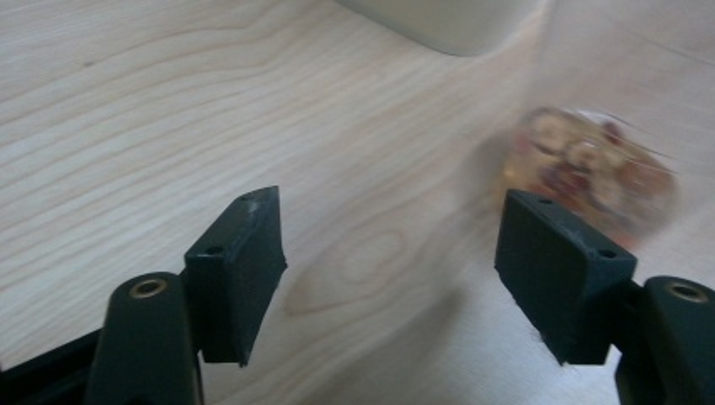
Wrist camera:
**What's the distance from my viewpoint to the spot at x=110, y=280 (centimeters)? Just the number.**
11.5

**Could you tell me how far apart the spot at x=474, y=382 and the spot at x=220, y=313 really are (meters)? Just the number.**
0.077

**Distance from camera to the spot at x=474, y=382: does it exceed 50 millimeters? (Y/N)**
Y

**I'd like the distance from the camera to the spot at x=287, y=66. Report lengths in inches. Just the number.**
6.1

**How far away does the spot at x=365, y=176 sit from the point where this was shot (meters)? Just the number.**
0.134

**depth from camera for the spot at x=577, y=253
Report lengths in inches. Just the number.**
2.8

